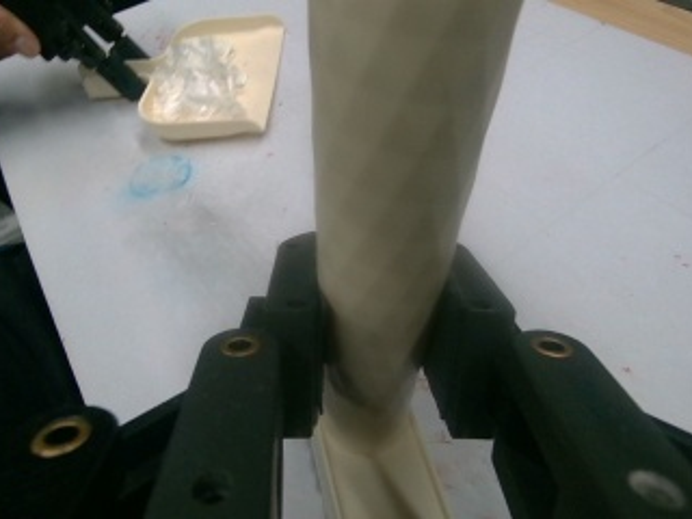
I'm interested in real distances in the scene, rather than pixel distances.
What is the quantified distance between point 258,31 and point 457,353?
0.457 meters

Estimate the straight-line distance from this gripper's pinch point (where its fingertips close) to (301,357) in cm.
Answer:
3.8

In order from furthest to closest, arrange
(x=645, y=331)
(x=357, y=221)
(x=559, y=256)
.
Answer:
1. (x=559, y=256)
2. (x=645, y=331)
3. (x=357, y=221)

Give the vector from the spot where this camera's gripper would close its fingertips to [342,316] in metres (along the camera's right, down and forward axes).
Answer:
(-0.006, 0.004, -0.027)

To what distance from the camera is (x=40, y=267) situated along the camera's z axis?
31.2 cm

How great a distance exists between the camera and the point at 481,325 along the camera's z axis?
0.078 metres

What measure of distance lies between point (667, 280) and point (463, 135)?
0.853 feet

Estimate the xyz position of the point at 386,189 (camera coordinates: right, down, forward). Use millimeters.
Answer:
(6, -10, 66)

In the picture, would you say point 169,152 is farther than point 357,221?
Yes

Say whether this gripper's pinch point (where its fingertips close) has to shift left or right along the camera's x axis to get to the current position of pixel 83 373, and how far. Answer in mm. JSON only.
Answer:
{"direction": "left", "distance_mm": 154}

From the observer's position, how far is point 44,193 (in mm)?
356

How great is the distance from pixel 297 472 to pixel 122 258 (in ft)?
0.608

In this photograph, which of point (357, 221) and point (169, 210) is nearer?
point (357, 221)

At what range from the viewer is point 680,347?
0.241 metres

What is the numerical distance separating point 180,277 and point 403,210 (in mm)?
253

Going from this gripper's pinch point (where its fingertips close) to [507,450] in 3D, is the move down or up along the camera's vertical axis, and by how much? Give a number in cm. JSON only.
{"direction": "down", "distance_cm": 2.4}

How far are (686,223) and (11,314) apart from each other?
1.503 feet

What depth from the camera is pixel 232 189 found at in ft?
1.107

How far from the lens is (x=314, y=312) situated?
79mm

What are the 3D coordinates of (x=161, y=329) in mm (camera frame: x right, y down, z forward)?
(-109, 41, 273)

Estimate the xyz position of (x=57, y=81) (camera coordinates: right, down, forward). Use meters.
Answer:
(-0.287, -0.177, 0.454)

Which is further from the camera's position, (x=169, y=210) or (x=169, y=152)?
(x=169, y=152)

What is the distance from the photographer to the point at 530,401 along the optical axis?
0.065 meters

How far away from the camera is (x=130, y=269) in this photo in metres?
0.302

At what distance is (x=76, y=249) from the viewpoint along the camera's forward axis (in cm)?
31.7

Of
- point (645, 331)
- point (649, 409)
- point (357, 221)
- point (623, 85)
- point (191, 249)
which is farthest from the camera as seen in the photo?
point (623, 85)

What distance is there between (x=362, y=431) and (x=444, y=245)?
6.3 centimetres
